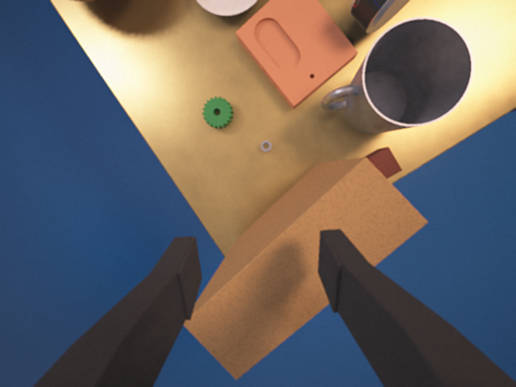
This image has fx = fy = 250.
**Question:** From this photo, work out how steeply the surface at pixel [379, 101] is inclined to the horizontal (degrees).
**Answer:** 0

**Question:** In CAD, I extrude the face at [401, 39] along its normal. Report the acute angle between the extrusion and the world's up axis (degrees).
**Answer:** 87

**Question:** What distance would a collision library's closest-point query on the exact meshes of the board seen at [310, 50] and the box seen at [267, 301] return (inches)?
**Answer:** 2.9

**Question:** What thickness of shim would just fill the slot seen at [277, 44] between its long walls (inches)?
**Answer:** 1.2

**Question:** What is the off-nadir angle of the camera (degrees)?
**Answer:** 8

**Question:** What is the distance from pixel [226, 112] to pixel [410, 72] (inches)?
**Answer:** 8.3

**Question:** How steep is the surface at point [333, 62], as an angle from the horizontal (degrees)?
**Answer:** 0

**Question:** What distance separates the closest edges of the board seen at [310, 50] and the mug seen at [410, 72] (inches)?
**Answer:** 0.7

